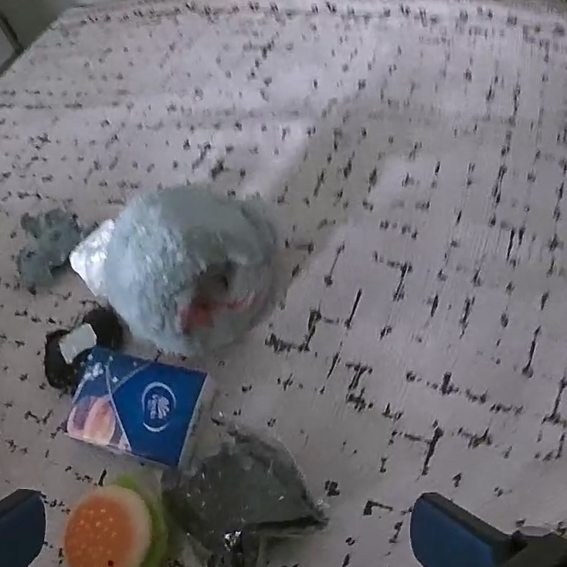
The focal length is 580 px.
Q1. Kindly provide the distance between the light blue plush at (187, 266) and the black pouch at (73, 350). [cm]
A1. Roughly 10.6 centimetres

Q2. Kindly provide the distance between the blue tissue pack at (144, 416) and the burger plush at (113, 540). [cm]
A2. Roughly 6.4 centimetres

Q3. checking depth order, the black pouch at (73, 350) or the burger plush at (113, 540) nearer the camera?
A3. The burger plush

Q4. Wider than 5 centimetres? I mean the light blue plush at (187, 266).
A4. Yes

